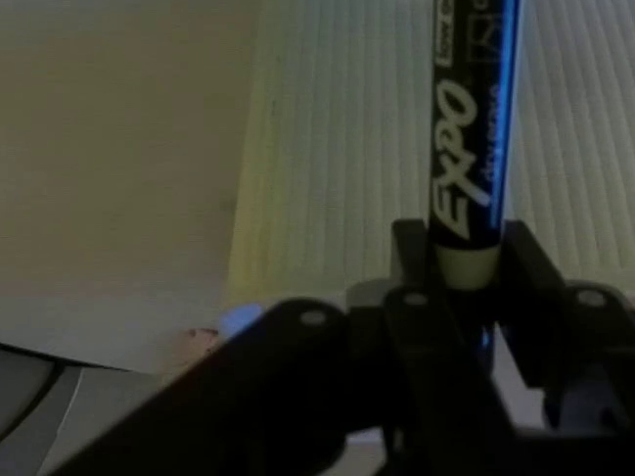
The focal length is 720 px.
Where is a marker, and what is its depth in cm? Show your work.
Pixel: (476, 55)
Endpoints: (432, 56), (516, 60)
Size in pixels = √((516 - 432)² + (60 - 56)²) = 84 px
Real size ≈ 1.6 cm
Depth = focal length · real size / size in pixels = 720 · 1.6 / 84 = 13.7 cm
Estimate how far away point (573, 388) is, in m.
0.117
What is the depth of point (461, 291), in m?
0.155
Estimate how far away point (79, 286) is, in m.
0.682
